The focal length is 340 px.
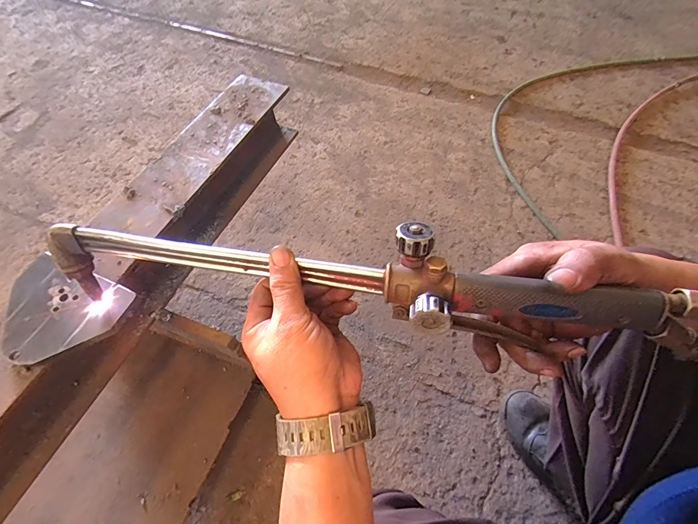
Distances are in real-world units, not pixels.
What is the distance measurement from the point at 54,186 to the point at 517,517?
1.38 metres

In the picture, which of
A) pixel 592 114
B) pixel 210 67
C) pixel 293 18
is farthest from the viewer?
pixel 293 18

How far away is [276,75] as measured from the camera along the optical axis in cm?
121.5

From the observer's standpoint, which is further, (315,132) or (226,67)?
(226,67)

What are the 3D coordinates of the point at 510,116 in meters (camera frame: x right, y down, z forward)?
(0.514, -0.464, 1.053)

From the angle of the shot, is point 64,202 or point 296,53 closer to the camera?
point 64,202

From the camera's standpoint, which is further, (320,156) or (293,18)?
(293,18)

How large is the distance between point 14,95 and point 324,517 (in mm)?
1659

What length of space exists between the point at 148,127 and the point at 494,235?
1.12 m

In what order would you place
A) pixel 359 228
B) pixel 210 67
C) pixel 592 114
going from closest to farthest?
pixel 359 228, pixel 592 114, pixel 210 67

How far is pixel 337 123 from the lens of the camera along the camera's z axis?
1114 mm

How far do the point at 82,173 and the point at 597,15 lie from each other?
1761mm

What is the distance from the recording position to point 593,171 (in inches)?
36.49

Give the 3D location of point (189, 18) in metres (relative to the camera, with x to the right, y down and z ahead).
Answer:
(-0.667, -1.022, 1.406)

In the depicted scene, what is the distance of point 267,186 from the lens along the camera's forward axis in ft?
3.24

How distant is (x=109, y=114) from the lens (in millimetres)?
1129

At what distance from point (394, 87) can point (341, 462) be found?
1.21m

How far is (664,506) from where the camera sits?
0.945 feet

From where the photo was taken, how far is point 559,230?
0.86m

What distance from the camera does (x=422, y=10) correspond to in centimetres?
138.4

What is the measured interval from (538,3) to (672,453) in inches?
63.94

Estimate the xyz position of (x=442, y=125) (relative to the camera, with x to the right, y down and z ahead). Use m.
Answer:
(0.302, -0.441, 1.072)

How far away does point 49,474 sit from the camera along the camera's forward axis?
524 millimetres
